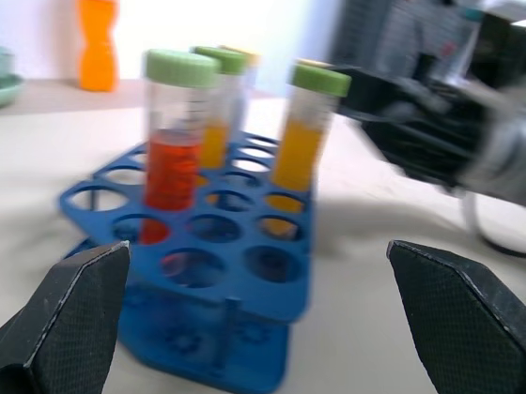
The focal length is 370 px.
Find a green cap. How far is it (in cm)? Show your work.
Position in the image: (172, 68)
Opposite edges: (145, 63), (216, 74)
Size in the image = sqrt((216 - 145)**2 + (74 - 63)**2) = 72 px
Actual size ~ 3.2 cm
Depth = focal length * actual size / size in the image = 370 * 3.2 / 72 = 16.4 cm
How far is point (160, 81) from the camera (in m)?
0.162
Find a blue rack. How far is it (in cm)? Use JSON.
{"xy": [216, 293], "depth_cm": 14.5}
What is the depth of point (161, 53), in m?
0.159
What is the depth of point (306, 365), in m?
0.177
